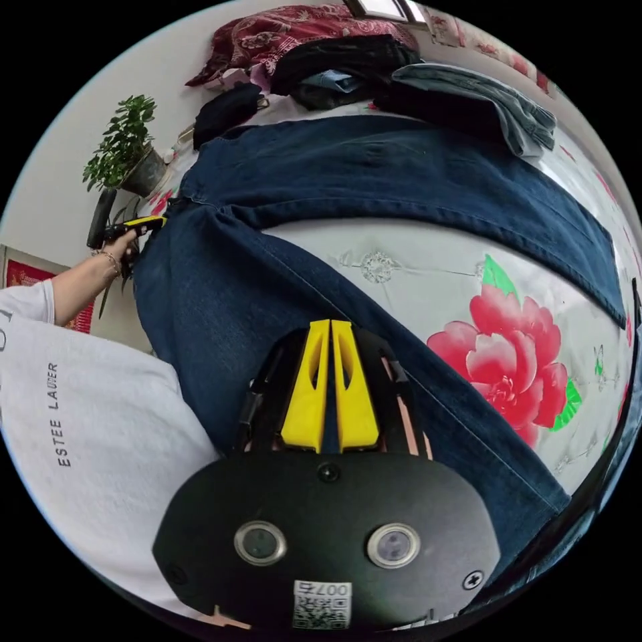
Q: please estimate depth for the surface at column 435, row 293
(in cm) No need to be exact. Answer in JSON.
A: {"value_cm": 19}
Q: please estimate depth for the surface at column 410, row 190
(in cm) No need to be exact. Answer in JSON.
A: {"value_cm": 21}
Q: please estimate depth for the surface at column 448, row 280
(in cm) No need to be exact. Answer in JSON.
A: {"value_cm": 18}
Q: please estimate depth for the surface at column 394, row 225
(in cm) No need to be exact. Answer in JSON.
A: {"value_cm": 21}
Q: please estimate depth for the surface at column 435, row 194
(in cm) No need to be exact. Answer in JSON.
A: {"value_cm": 20}
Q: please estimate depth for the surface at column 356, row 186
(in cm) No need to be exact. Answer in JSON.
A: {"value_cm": 23}
